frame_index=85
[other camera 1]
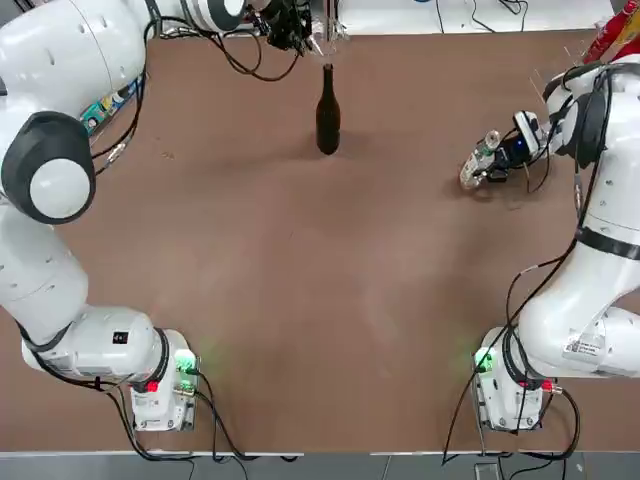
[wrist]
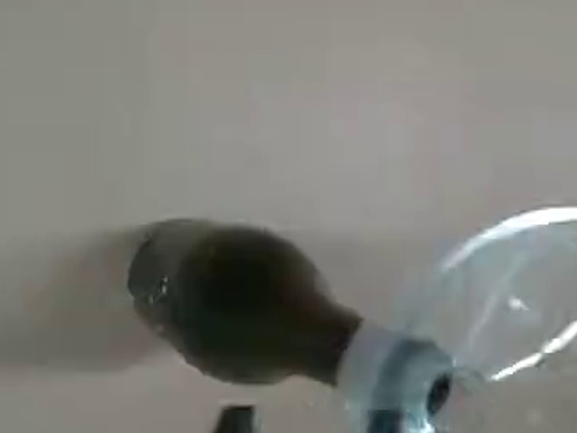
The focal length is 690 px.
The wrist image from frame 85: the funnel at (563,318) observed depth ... 26.9 centimetres.
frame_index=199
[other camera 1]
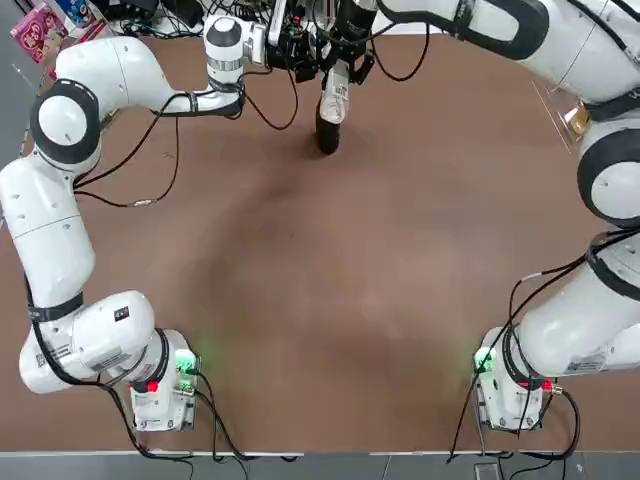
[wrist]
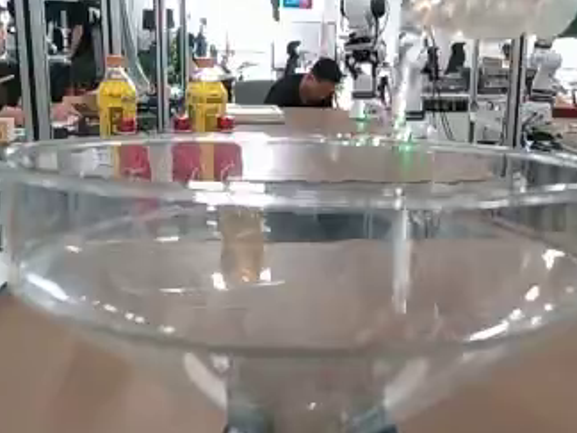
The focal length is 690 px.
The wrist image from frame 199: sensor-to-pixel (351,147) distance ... 21.9 centimetres.
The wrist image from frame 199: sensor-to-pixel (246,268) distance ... 9.8 centimetres.
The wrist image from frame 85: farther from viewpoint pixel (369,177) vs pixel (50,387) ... Pixel (369,177).
